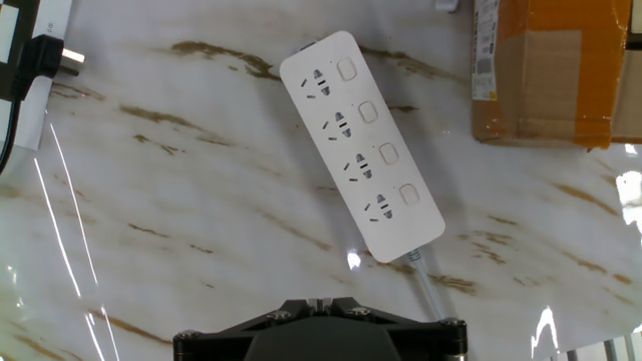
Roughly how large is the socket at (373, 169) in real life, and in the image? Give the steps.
Real size ~ 20.8 cm
Edges: (311, 45), (413, 249)
Size in the image = sqrt((413 - 311)**2 + (249 - 45)**2) = 228 px
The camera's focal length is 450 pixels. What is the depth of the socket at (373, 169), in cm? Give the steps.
Depth = focal length * real size / size in the image = 450 * 20.8 / 228 = 41.1 cm
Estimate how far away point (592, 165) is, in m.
0.449
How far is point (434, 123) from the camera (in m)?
0.441
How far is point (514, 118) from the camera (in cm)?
30.8
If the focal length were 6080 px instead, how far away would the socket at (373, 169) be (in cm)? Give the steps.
Depth = focal length * real size / size in the image = 6080 * 20.8 / 228 = 554.7 cm
